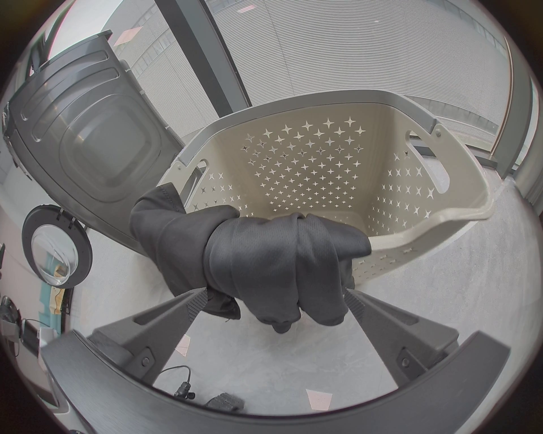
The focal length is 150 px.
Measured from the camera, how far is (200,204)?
265 mm

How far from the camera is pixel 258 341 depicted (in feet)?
1.08

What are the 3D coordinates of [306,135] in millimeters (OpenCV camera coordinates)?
(70, -164, 270)

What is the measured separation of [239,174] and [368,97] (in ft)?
1.05

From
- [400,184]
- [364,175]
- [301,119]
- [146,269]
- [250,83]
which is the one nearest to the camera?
[400,184]

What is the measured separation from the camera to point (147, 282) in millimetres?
555

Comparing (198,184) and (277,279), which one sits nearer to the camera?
(277,279)

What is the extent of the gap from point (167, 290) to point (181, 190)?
537 mm

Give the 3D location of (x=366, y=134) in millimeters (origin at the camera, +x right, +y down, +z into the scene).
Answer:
(183, -160, 231)

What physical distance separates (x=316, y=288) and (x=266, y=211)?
0.39 meters

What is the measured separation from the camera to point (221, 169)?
0.32 metres

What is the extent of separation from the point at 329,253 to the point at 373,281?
1.164 ft

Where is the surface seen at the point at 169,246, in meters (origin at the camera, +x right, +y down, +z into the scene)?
(-0.095, 0.028, 0.119)

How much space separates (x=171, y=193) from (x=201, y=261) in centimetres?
12.9

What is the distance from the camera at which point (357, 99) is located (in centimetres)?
19.0

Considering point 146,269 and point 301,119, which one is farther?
point 146,269

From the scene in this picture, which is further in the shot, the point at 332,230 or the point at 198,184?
the point at 198,184

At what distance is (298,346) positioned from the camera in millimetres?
296

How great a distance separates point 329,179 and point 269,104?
0.23 m

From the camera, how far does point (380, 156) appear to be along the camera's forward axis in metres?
0.24

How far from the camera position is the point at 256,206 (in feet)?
1.49

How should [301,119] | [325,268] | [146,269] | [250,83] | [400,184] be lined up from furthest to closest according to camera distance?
[146,269], [250,83], [301,119], [400,184], [325,268]

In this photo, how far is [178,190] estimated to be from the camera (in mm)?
215
